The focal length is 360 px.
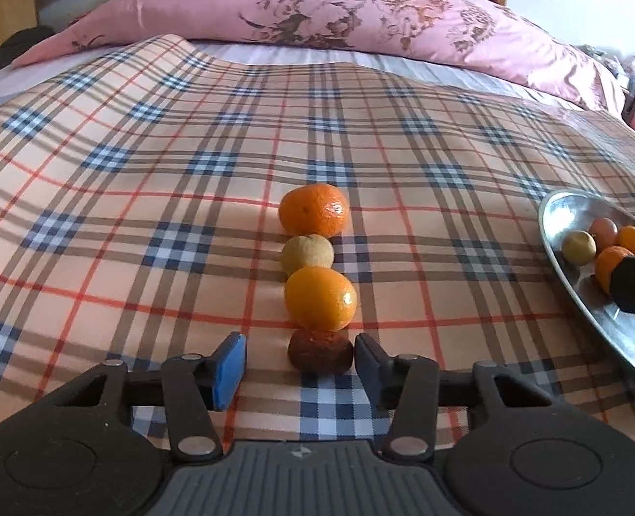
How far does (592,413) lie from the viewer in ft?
0.474

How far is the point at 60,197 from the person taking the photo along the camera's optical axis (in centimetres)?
22.9

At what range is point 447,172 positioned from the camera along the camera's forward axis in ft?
0.990

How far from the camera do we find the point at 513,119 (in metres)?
0.416

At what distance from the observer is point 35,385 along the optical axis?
13.3cm

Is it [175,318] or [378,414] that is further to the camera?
[175,318]

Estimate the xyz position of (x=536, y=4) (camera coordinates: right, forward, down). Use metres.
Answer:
(1.328, 1.455, -1.500)

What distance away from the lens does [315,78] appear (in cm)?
48.0

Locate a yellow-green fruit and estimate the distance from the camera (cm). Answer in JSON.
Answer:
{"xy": [308, 254], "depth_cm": 19.4}

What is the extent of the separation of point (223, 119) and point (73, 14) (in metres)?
2.204

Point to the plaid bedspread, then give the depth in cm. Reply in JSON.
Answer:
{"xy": [130, 188], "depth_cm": 25.1}

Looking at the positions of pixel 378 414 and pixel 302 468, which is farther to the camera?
pixel 378 414

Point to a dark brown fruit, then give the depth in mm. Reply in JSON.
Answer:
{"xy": [320, 353], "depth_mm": 159}

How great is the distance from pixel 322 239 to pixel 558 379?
16.0 centimetres

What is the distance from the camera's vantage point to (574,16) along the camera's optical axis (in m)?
1.462

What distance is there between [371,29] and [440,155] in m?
0.478

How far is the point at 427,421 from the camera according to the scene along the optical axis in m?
0.068

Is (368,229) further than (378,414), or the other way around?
(368,229)

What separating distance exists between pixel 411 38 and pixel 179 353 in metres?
0.747

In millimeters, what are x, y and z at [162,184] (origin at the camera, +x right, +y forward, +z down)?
(-120, 259, -57)
